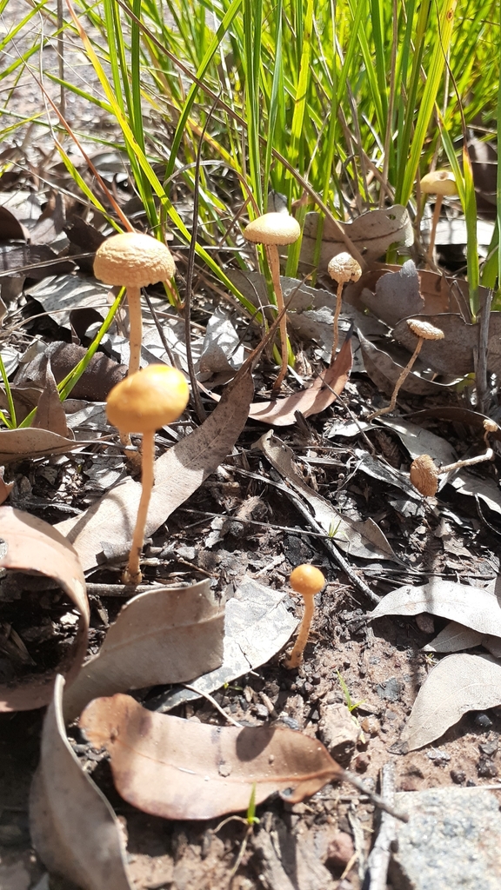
Of the two, the spot at pixel (476, 734) and the mushroom @ (145, 416), which is closest to the camera? the mushroom @ (145, 416)
How far away from the viewer does the mushroom stem @ (142, 510) sit? approximately 23.2 cm
From where this photo was taken, how far away is the dry brown leaf @ (202, 761)? approximately 21.8 cm
Please verify whether the lens is less than 10 cm from the spot at pixel (467, 727). no
